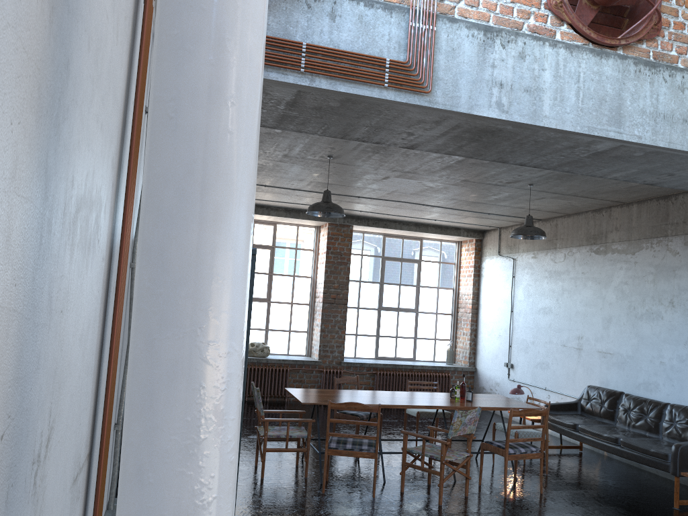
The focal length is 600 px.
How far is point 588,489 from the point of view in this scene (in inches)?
285

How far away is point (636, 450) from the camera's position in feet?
23.8

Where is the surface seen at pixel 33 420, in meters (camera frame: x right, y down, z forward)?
(-0.47, 0.25, 0.91)

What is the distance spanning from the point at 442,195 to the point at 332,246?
349 cm

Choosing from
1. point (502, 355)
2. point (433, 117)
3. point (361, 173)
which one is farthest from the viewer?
point (502, 355)

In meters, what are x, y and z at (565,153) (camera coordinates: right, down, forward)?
(1.86, -0.88, 5.02)

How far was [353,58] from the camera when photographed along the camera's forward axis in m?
3.93

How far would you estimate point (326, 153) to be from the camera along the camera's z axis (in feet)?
24.6

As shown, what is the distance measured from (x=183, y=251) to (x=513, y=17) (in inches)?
172

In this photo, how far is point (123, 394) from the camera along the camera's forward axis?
2.57 metres

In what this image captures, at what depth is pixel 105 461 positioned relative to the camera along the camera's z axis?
175 centimetres

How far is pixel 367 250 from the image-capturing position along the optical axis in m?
13.6

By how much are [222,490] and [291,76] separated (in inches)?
135

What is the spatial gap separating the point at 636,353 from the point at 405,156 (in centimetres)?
465

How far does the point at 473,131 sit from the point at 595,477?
553cm

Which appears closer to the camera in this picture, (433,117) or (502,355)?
(433,117)

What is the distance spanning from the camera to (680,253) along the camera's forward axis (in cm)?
815

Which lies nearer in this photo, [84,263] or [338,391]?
[84,263]

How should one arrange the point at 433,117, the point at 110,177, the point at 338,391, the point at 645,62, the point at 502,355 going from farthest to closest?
the point at 502,355, the point at 338,391, the point at 645,62, the point at 433,117, the point at 110,177

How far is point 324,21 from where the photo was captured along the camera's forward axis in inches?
154

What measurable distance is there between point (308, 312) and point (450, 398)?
6.34m

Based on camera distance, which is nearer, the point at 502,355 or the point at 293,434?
the point at 293,434

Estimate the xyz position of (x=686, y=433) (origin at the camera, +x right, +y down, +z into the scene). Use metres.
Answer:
(4.19, 2.15, 7.30)
